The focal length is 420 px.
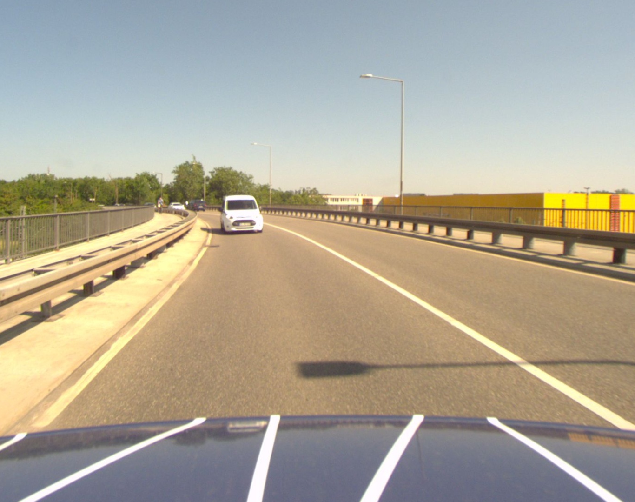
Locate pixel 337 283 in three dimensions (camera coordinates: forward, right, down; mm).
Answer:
(8676, 354, 621)

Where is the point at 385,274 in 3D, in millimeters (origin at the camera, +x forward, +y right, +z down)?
(9620, 1437, 482)

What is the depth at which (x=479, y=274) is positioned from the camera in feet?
31.8

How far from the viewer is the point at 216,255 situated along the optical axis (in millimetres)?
12562

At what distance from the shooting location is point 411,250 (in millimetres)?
13711

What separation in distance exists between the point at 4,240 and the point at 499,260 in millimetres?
11463

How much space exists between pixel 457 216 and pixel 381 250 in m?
7.46

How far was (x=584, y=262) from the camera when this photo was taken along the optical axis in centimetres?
1074

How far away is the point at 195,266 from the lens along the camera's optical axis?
34.2 ft

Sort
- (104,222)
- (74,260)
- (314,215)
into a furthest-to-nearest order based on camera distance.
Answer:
1. (314,215)
2. (104,222)
3. (74,260)

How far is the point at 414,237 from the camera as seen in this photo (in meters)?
17.1

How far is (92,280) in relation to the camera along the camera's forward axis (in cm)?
562

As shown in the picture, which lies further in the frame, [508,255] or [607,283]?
[508,255]

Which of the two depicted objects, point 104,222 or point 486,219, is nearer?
point 104,222

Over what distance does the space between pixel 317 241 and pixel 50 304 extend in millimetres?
12409

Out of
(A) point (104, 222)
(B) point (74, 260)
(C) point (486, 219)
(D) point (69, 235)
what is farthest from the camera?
(C) point (486, 219)

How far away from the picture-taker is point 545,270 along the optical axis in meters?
9.77

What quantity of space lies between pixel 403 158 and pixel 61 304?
23.1 meters

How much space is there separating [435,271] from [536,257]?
314 centimetres

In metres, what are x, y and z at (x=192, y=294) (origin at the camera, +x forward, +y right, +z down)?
(7.47, -2.25, 0.77)

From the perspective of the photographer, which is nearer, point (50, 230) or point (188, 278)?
point (188, 278)

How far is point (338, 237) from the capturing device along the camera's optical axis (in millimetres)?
17753

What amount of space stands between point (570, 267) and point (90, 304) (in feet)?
31.7
